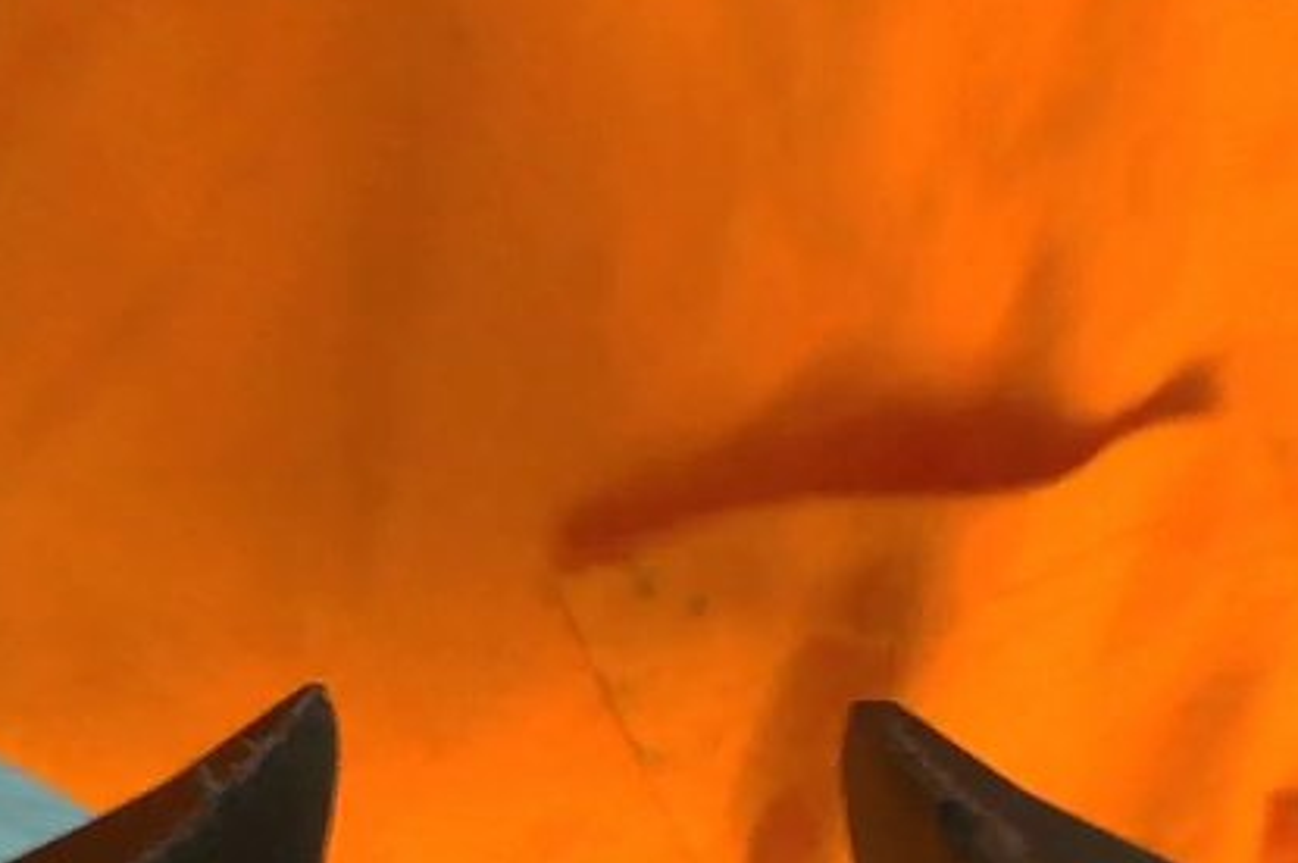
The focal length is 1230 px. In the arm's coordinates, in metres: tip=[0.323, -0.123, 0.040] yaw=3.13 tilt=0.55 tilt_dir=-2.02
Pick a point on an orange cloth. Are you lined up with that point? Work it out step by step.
Orange cloth: at (611, 298)
Spot straight below the gripper: (552, 635)
Offset right in the image ≈ 0.008 m
Offset up in the image ≈ 0.047 m
Image right, in the arm's axes = (cos(yaw), sin(yaw)) = (cos(3.13), sin(3.13)) = (-1.000, 0.012)
Image up, in the arm's axes = (-sin(yaw), cos(yaw)) = (-0.012, -1.000)
Move = offset right * image right + offset up * image up = 0.008 * (-1.000, 0.012) + 0.047 * (-0.012, -1.000) = (-0.009, -0.047) m
New position = tip + move = (0.323, -0.123) + (-0.009, -0.047) = (0.314, -0.170) m
Distance to move = sqrt((-0.009)^2 + (-0.047)^2) = 0.048 m
Lined up (within 0.02 m)? 0.048 >= 0.02, so no
